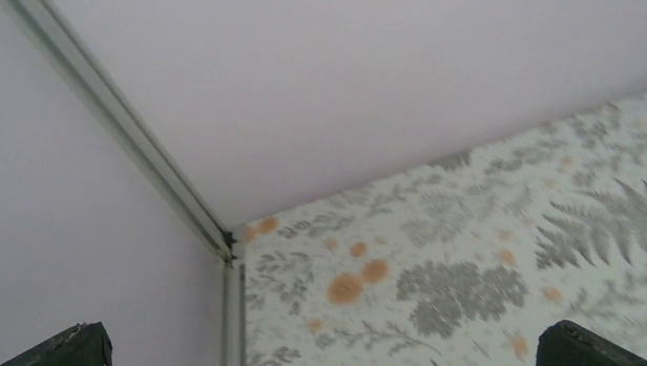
The range from the camera to point (155,365) is 16.6 inches.
The distance separating point (43,64) and point (75,89) is roughly 1.5 inches.
The vector from point (155,365) to point (454,270) has a length of 12.4 inches.
Along the camera's viewing axis, point (454,270) is 19.3 inches out.
